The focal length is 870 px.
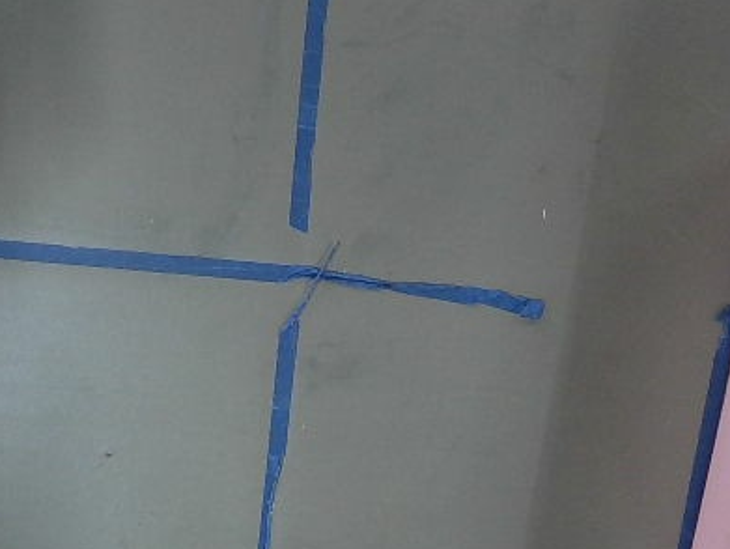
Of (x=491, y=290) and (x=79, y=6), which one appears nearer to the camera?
(x=79, y=6)

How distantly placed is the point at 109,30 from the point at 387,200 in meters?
0.17

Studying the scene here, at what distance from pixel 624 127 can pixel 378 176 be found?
0.13 metres

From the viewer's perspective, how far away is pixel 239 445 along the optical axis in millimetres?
468

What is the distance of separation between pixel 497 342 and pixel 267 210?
14.2cm

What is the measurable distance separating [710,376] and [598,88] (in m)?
0.17

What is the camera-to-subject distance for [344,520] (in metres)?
0.48

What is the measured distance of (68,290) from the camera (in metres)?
0.45

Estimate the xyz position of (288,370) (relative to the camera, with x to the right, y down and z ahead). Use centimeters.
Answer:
(-4.1, 5.2, 46.5)

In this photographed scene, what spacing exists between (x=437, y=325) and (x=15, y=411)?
0.766 feet

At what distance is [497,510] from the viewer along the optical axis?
48.6 cm

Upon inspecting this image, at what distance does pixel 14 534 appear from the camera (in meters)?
0.46

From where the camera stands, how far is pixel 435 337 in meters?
0.47

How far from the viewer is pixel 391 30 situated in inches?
17.70

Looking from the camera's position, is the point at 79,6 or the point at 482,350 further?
the point at 482,350

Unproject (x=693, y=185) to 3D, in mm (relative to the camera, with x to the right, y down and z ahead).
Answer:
(171, -46, 474)

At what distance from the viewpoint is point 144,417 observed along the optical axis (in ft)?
1.51

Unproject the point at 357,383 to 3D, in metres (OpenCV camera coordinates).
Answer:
(-0.004, 0.059, 0.470)

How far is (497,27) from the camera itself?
45.4 centimetres

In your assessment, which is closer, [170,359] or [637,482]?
[170,359]

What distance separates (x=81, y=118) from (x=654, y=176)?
298 millimetres
